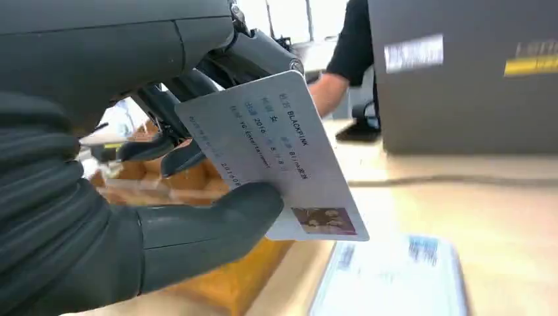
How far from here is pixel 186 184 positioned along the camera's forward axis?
30.0 cm

